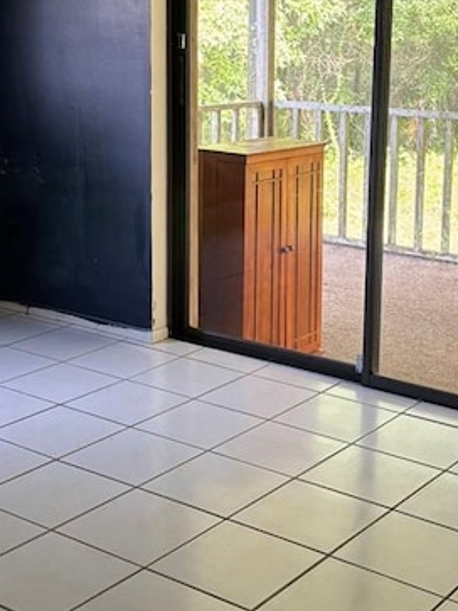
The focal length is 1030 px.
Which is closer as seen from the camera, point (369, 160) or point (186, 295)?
point (369, 160)

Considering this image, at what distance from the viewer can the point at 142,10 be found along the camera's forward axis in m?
3.86

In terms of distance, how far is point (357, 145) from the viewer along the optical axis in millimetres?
4283

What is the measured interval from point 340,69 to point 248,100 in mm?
705

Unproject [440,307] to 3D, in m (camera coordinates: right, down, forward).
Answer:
(1.01, 0.00, 4.89)

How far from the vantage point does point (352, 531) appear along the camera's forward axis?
8.71 ft

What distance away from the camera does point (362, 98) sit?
383 centimetres

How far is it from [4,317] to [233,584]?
2.41 meters

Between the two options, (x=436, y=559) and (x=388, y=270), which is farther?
(x=388, y=270)

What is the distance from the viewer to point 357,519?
271cm

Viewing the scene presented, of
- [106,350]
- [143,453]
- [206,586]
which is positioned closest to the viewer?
[206,586]

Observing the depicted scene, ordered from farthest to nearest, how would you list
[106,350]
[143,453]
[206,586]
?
[106,350] → [143,453] → [206,586]

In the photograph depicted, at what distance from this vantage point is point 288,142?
4.47m

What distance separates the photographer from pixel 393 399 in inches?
140

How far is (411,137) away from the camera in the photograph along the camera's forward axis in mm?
4238

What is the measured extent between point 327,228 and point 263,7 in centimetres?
103

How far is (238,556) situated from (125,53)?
217 centimetres

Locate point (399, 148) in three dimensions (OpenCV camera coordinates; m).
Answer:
(0.70, -0.64, 4.13)

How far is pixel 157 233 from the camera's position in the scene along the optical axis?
4.08 metres

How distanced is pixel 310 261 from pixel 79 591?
8.15 ft

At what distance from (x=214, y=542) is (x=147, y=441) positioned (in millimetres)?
663

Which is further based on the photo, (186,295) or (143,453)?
(186,295)

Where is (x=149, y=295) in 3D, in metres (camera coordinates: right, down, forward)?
(-0.32, -0.05, 4.14)
